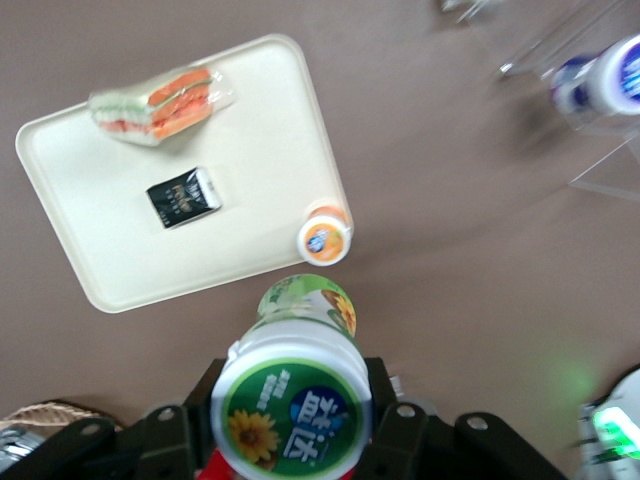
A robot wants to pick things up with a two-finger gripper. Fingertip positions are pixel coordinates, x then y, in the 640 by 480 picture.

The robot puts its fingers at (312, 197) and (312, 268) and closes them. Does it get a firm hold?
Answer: Yes

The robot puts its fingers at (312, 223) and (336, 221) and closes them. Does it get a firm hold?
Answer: No

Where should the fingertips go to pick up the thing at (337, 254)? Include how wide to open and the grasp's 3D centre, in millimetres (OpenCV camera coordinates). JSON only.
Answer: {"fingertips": [[292, 227], [357, 240]], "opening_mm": 77, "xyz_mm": [1, -7, 443]}

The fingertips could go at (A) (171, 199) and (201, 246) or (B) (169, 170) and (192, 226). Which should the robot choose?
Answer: B

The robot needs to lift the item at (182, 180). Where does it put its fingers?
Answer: [[158, 176], [211, 216]]

